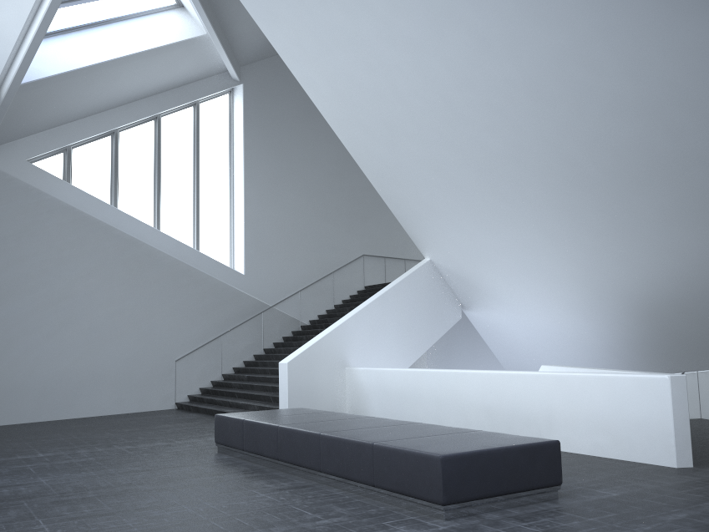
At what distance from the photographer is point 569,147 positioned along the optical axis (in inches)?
426

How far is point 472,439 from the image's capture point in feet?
24.8

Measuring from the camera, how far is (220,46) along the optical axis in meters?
19.9

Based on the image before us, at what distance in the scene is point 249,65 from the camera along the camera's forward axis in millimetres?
22909

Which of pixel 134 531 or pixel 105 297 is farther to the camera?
pixel 105 297

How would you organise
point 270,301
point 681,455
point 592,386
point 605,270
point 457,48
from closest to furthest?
point 681,455
point 592,386
point 457,48
point 605,270
point 270,301

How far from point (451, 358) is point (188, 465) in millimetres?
17447

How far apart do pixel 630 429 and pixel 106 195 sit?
15012 millimetres

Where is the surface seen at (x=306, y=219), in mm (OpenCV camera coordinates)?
(-1540, -1521, 24091)

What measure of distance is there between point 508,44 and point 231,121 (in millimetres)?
14341

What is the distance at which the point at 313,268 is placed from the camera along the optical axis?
24.1 m

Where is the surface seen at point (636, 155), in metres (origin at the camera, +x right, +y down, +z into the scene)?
(3.83, -1.50, 9.91)

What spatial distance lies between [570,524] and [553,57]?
5864mm

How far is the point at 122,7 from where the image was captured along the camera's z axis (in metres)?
18.0

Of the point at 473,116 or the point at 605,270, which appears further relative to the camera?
the point at 605,270

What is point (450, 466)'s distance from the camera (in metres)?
6.61

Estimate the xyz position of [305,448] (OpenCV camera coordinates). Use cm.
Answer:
(-58, 216, 884)

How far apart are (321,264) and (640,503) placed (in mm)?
17986

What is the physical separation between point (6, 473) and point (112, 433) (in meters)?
4.50

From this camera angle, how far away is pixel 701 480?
7.92 metres

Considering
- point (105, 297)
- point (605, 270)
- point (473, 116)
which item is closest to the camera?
point (473, 116)

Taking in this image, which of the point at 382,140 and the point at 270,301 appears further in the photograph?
the point at 270,301

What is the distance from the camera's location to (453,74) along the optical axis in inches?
447
